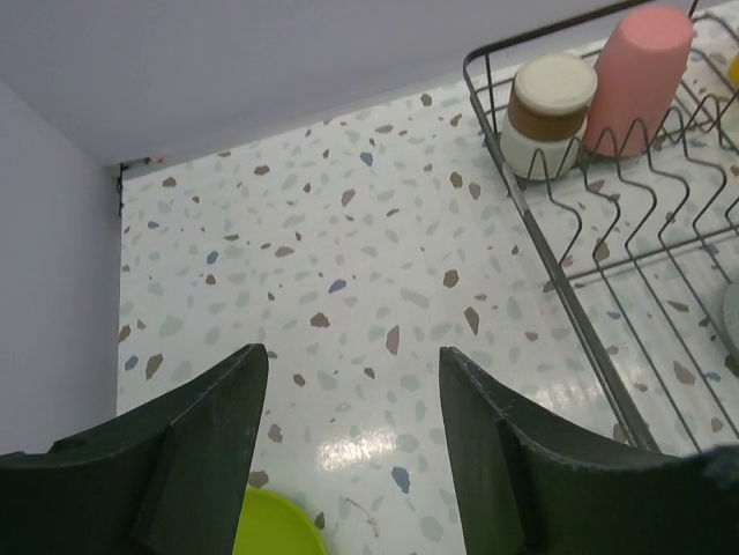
[request] Which one is closer to the lens, the point at column 142, row 207 or the point at column 243, row 19, in this image? Reply in plain English.
[reply] The point at column 243, row 19, by the look of it.
[request] closer to camera: the point at column 500, row 223 or the point at column 545, row 512? Reply in plain English.
[reply] Closer: the point at column 545, row 512
[request] Depth reading at the point at column 471, row 227? Reply in plain English.
[reply] It's 17.6 inches away.
